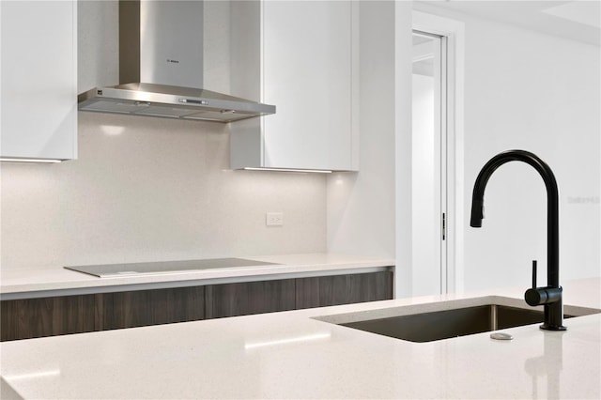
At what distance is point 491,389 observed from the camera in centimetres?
105

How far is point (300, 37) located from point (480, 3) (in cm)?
164

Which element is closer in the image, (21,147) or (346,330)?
(346,330)

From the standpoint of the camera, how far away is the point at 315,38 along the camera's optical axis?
3.75 metres

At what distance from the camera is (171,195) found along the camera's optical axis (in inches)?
141

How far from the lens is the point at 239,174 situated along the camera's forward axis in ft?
12.5

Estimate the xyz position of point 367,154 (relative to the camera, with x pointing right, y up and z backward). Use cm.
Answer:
(38, 26, -388)

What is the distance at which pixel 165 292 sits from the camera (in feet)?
9.53

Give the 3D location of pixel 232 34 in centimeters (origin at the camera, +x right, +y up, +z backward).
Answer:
(-37, 91, -378)

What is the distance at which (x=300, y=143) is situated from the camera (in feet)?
12.1

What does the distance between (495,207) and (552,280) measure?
3.71 m

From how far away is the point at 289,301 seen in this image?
10.8 feet

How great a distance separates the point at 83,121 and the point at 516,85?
3382 millimetres

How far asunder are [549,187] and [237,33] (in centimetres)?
254

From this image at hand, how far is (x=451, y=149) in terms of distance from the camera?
15.9 feet

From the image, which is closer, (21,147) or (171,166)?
(21,147)

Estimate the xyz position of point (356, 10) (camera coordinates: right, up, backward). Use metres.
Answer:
(0.32, 1.08, -3.94)

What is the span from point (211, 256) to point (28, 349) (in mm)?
2368

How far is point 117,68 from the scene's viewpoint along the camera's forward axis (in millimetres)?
3408

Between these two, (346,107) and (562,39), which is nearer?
(346,107)

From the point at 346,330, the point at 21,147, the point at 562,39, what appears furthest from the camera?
the point at 562,39

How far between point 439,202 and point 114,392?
13.3 ft

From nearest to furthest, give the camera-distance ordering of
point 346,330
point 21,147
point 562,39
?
1. point 346,330
2. point 21,147
3. point 562,39
